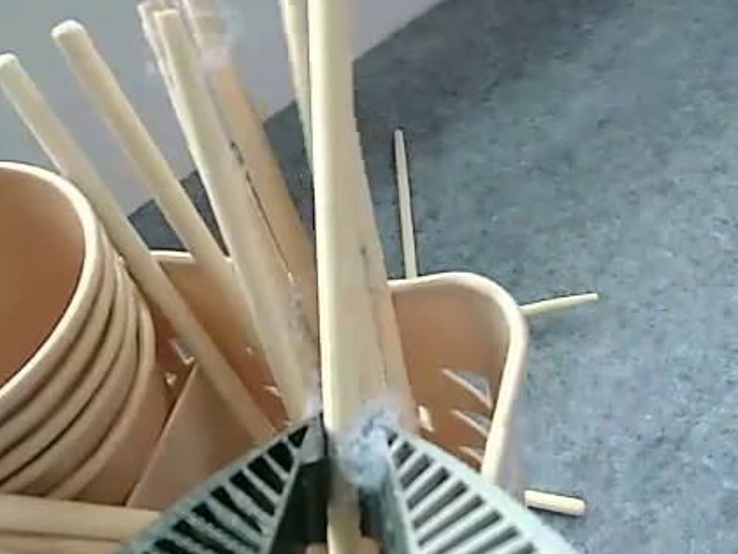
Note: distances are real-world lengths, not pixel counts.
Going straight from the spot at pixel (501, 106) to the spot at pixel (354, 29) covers 11.4 centimetres.
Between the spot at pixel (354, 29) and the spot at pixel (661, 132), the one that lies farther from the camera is the spot at pixel (354, 29).
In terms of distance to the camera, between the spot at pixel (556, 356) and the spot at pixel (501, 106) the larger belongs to the spot at pixel (501, 106).
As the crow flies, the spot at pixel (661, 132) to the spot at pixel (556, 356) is 15.0 centimetres.
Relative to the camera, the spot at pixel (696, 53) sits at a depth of 44.2 centimetres.
